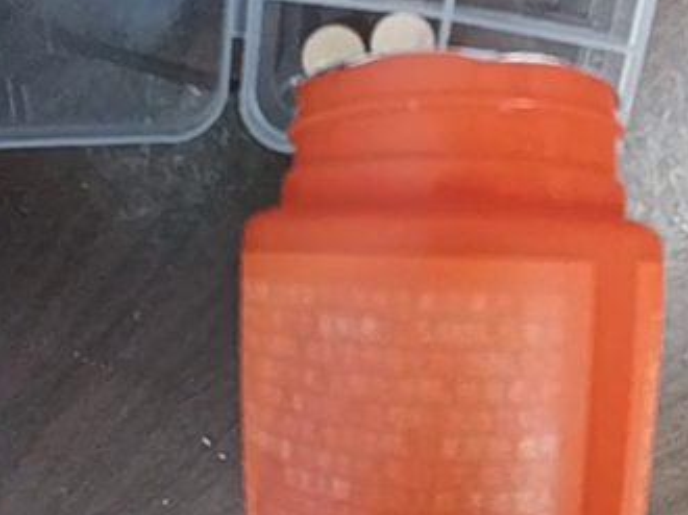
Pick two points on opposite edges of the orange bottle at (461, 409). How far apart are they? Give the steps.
Physical size ≈ 4.5 cm
Endpoints: (244, 409), (653, 409)
Size in pixels = 653 − 244 = 409 px
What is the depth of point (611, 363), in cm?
6.8
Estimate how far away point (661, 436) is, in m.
0.17
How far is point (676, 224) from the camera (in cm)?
13.9
